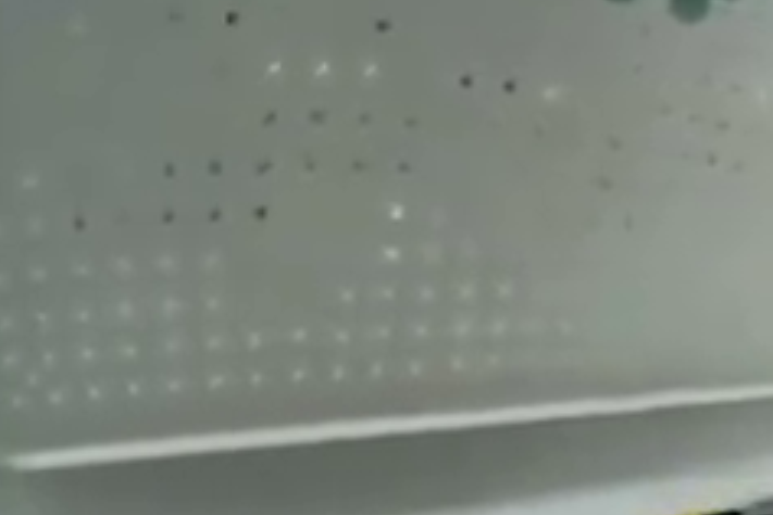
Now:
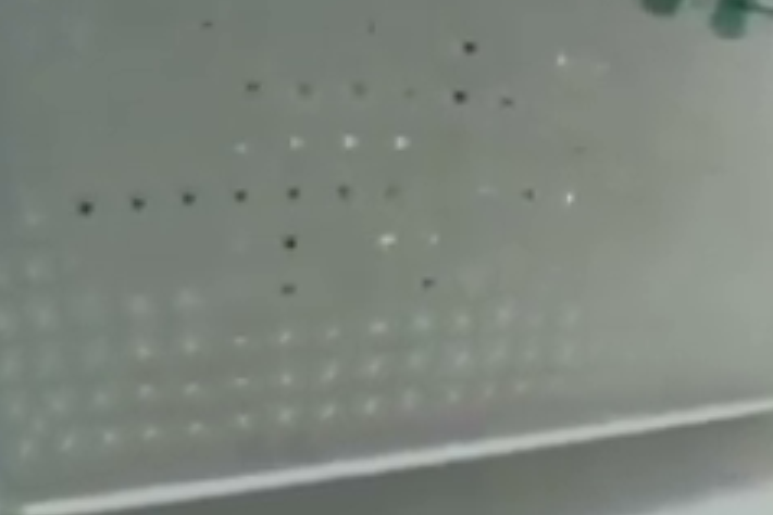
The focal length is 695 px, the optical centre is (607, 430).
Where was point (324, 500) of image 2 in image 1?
[301, 463]
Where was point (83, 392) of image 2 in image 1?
[77, 350]
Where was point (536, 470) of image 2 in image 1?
[511, 445]
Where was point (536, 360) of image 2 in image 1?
[512, 336]
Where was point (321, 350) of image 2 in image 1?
[301, 317]
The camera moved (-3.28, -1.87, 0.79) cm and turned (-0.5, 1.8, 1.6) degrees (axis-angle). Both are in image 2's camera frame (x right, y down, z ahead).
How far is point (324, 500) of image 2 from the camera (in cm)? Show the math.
In image 1: (301, 463)
Lens distortion: too large to triangulate
Depth by eye ≈ 38.5 cm
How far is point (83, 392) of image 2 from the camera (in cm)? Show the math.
In image 1: (77, 350)
Lens distortion: too large to triangulate
Depth by eye ≈ 27.9 cm
